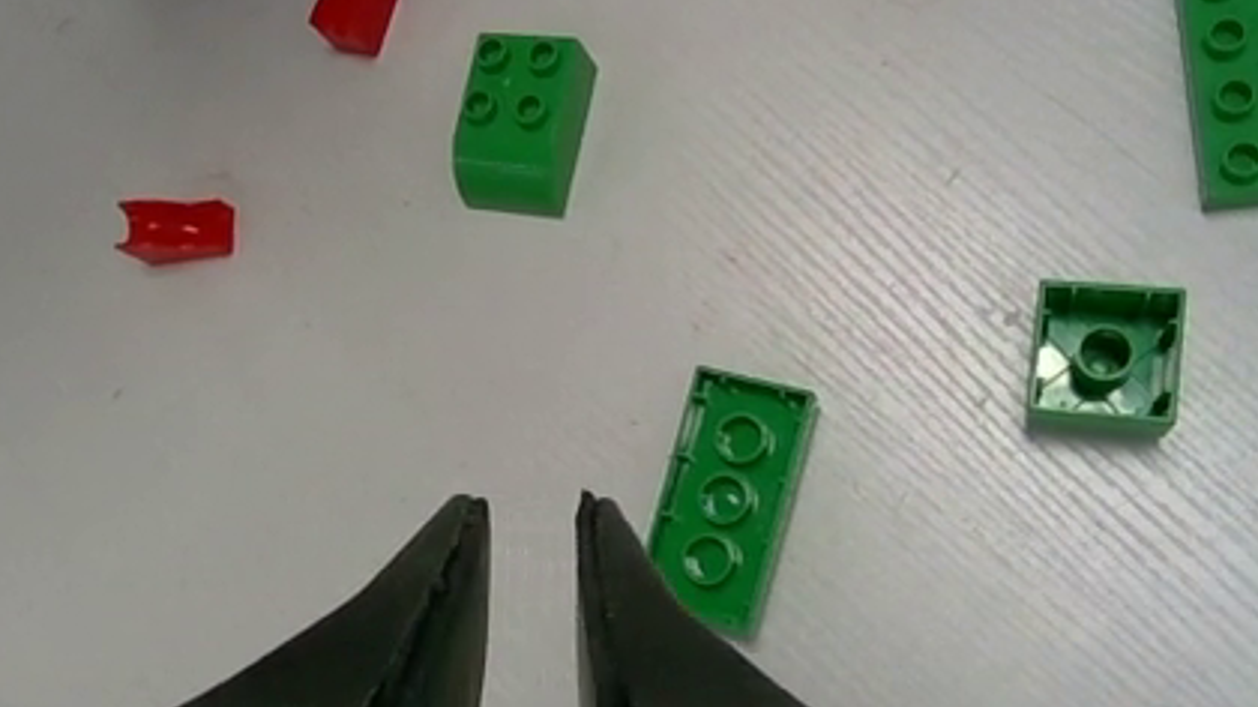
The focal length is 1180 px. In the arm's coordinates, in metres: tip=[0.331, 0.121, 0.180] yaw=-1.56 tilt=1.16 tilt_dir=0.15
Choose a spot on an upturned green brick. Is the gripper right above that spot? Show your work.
Upturned green brick: at (732, 498)
Where the gripper would land: (746, 610)
Gap right in the image ≈ -0.004 m
Gap up in the image ≈ 0.029 m
Image right, in the arm's axes = (cos(yaw), sin(yaw)) = (cos(-1.56), sin(-1.56)) = (0.011, -1.000)
Image up, in the arm's axes = (-sin(yaw), cos(yaw)) = (1.000, 0.011)
Move = gap right * image right + gap up * image up = -0.004 * (0.011, -1.000) + 0.029 * (1.000, 0.011) = (0.029, 0.004) m
Goal = tip + move = (0.331, 0.121) + (0.029, 0.004) = (0.360, 0.125) m
Length of the move = sqrt(0.029^2 + 0.004^2) = 0.029 m
Lined up (within 0.02 m)? 0.029 >= 0.02, so no
